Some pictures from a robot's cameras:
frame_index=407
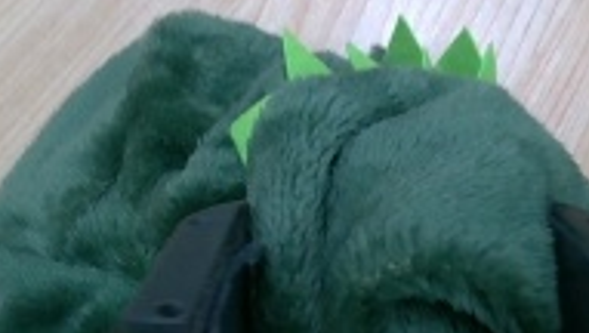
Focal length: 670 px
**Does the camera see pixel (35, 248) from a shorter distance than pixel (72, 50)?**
yes

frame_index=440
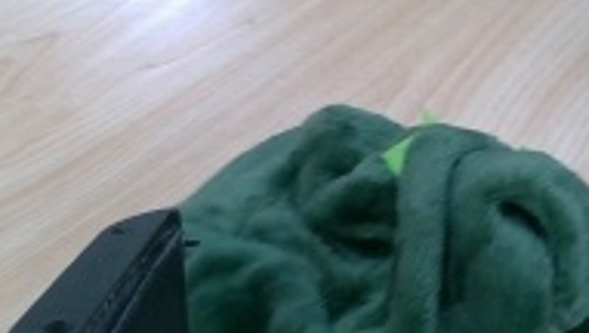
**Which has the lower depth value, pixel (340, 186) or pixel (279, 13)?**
pixel (340, 186)

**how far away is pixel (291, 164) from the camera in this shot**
roughly 0.233 metres

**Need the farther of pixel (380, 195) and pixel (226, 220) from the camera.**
pixel (226, 220)

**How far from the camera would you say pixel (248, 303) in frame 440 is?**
roughly 0.209 metres

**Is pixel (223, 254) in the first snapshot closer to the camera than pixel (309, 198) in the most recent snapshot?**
yes

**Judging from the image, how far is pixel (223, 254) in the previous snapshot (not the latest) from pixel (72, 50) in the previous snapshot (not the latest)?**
roughly 0.147 metres

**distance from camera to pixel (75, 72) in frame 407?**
roughly 0.210 metres

